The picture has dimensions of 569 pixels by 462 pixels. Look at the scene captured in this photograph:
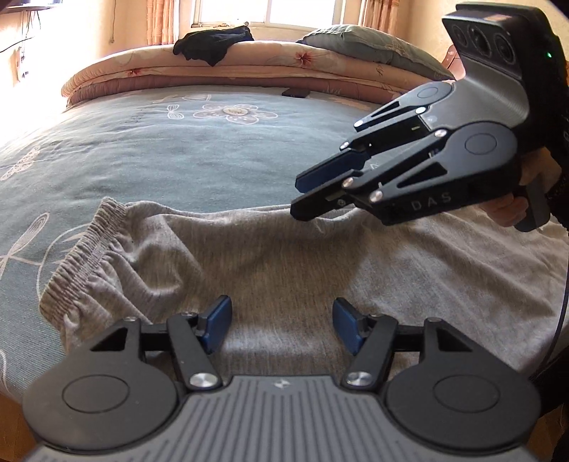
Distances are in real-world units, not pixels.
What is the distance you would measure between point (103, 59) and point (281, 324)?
121.8cm

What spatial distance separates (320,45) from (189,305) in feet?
3.81

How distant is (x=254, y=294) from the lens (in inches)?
6.32

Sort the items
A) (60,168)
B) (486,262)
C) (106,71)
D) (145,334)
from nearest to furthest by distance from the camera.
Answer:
(145,334), (486,262), (60,168), (106,71)

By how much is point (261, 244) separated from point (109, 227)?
0.340 ft

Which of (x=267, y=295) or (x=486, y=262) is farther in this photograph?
(x=486, y=262)

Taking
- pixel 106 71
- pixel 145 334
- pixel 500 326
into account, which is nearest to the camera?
pixel 145 334

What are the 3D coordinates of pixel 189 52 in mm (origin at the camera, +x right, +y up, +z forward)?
(-327, 662, 721)

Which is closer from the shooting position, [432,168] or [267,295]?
[432,168]

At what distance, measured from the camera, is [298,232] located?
19.4cm

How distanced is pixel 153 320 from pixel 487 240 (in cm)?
33.4

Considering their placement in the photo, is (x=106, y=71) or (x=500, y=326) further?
(x=106, y=71)

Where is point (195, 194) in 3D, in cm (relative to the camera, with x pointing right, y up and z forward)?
(-8.6, 4.5, 25.3)

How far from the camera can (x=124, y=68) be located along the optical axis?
0.74m

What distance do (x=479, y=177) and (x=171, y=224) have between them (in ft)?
0.58

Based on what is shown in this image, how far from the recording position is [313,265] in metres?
0.19

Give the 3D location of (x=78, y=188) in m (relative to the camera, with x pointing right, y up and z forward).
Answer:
(-0.244, 0.062, 0.244)

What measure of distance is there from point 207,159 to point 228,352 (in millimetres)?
260

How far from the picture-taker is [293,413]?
47 mm

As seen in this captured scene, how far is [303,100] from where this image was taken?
70.8 centimetres

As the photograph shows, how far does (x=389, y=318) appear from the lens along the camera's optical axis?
100 millimetres

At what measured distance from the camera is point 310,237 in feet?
0.65

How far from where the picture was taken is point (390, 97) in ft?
3.15
